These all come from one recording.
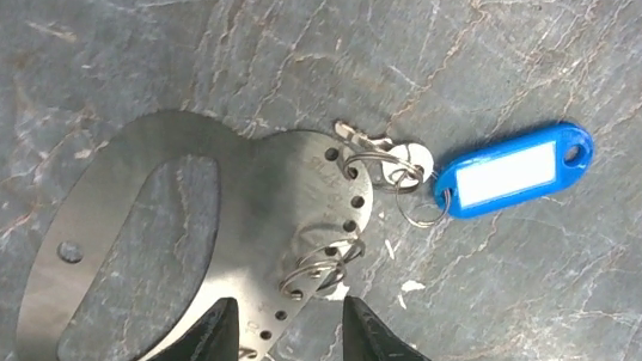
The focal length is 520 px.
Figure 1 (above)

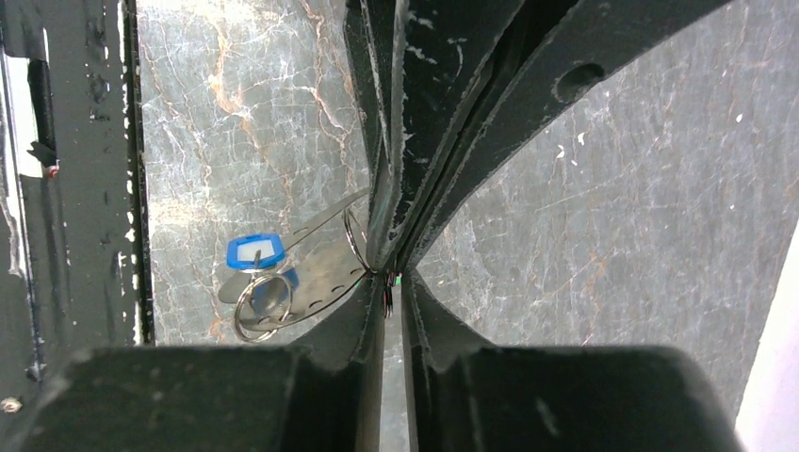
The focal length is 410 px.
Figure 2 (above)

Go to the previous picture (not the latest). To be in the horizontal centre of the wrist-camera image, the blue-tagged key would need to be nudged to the left.
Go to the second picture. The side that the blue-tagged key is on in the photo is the left.
